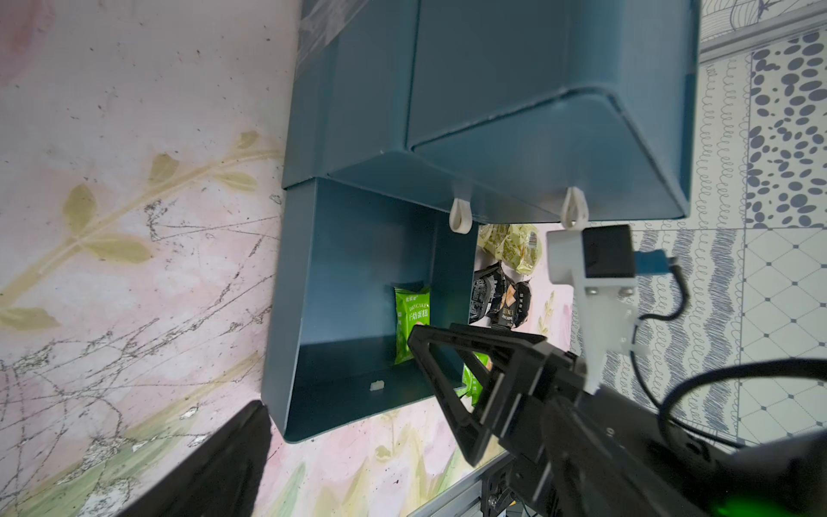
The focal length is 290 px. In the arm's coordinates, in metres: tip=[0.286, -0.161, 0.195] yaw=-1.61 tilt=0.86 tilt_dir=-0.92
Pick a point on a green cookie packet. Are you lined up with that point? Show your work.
Green cookie packet: pixel (411, 302)
Going straight down, the gripper lands at: (257, 327)
Offset right in the picture ≈ 0.146 m
Offset up in the picture ≈ 0.007 m
Picture right, in the arm's axes = (cos(yaw), sin(yaw)) = (cos(-1.61), sin(-1.61)) = (-0.039, -0.999)
Picture up, in the arm's axes = (-sin(yaw), cos(yaw)) = (0.999, -0.039)
Move = offset right × picture right + offset up × picture up = 0.146 × (-0.039, -0.999) + 0.007 × (0.999, -0.039) = (0.001, -0.146) m
Goal = tip + move = (0.286, -0.161) + (0.001, -0.146) = (0.287, -0.307) m
Length of the move = √(0.001² + (-0.146)²) = 0.146 m
Lined up (within 0.02 m)? 0.146 ≥ 0.02, so no
